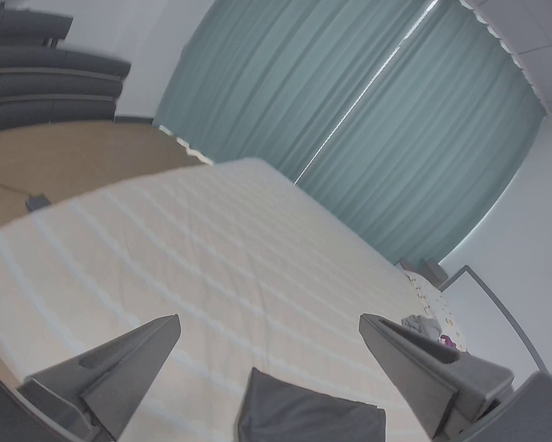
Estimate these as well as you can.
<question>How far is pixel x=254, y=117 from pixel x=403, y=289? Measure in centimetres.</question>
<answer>Roughly 176.4 centimetres in a straight line.</answer>
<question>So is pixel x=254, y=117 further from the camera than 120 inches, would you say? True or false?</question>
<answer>false</answer>
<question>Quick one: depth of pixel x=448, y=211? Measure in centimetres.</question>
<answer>Around 149.6 centimetres.</answer>
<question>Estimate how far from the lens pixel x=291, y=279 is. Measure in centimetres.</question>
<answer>Estimated at 51.9 centimetres.</answer>
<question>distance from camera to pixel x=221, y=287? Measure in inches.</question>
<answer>14.3 inches.</answer>
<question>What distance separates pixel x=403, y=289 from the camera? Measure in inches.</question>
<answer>43.8 inches.</answer>
